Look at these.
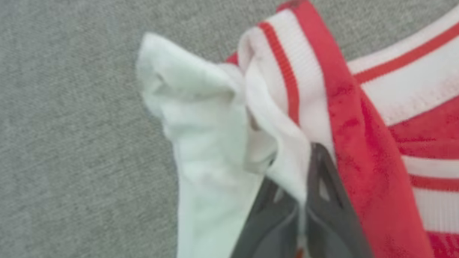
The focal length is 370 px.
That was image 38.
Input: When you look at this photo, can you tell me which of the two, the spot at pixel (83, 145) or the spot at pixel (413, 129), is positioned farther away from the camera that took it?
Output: spot at pixel (83, 145)
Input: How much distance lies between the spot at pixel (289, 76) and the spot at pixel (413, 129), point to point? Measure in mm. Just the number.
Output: 38
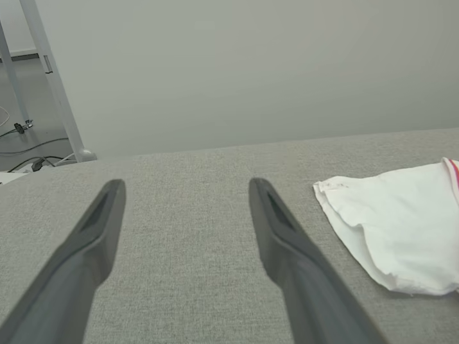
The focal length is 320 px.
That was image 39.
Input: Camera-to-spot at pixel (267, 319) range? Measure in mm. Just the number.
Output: 214
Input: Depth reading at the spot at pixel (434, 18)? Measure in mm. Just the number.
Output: 555
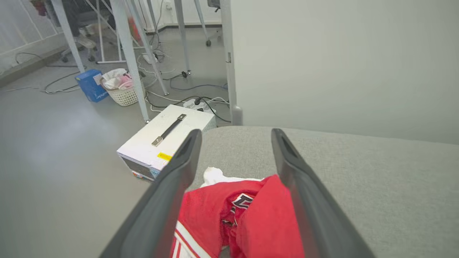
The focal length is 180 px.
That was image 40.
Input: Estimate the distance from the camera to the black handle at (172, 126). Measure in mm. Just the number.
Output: 746
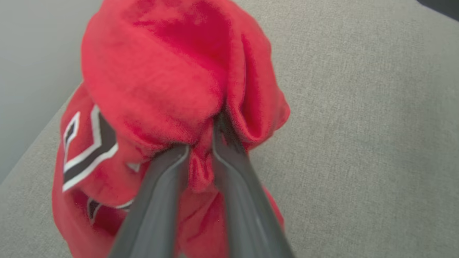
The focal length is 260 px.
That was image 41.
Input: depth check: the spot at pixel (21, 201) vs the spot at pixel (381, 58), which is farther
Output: spot at pixel (381, 58)
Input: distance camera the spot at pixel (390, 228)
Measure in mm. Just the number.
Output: 251
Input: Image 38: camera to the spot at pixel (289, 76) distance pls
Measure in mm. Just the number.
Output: 100
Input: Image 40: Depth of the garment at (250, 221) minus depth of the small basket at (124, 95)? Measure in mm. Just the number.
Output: -970
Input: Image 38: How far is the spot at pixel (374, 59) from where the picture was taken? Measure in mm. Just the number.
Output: 104
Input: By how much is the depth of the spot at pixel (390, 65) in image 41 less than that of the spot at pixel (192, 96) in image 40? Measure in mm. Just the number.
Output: 832
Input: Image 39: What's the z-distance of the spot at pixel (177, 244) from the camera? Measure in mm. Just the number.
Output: 268
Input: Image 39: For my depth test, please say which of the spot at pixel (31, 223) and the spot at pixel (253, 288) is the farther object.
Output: spot at pixel (31, 223)
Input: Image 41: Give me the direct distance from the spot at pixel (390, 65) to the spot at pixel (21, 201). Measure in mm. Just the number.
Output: 463
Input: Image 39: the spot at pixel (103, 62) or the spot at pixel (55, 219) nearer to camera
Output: spot at pixel (55, 219)
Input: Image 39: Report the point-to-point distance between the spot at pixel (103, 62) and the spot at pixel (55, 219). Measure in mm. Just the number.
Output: 368
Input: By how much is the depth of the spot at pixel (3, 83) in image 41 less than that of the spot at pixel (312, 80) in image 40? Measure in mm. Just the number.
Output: 138
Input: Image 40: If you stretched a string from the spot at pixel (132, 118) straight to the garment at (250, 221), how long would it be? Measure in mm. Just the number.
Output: 1142
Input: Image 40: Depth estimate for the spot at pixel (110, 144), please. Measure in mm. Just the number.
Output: 950
